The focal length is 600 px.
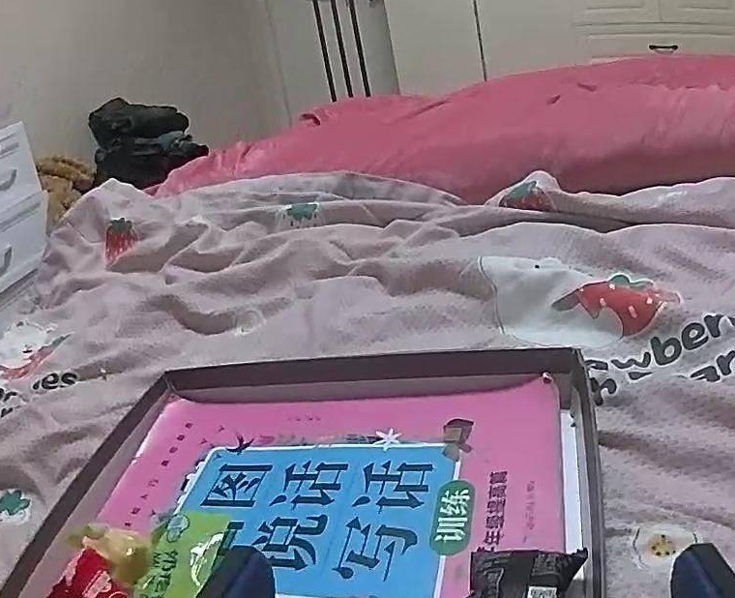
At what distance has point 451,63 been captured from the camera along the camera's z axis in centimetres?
253.6

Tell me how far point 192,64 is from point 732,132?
2740mm

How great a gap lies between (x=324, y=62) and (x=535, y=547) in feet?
11.245

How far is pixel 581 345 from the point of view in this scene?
39.1cm

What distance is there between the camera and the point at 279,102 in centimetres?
348.1

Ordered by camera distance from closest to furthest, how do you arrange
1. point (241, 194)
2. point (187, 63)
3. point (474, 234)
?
point (474, 234), point (241, 194), point (187, 63)

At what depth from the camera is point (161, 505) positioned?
13.38 inches

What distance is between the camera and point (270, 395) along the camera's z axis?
0.416 m

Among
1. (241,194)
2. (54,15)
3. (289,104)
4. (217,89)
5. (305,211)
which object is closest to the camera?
(305,211)

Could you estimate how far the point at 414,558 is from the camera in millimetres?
261

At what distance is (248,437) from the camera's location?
1.263 feet

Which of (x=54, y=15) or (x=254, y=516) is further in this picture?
(x=54, y=15)

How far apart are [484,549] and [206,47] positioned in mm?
3179

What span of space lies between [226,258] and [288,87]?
3.053 metres

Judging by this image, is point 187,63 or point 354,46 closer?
point 187,63

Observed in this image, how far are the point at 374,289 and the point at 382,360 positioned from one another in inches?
5.79

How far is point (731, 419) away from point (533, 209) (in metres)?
0.344

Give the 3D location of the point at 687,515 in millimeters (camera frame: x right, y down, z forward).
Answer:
(151, 101, 239)

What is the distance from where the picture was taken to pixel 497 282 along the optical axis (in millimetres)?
450

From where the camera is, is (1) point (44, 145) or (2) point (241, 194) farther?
(1) point (44, 145)

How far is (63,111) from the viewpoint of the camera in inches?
79.76

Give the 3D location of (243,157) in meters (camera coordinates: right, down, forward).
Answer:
(-0.232, -0.261, 1.056)

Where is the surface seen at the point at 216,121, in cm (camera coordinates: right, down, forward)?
(-82.7, -95.6, 302.4)
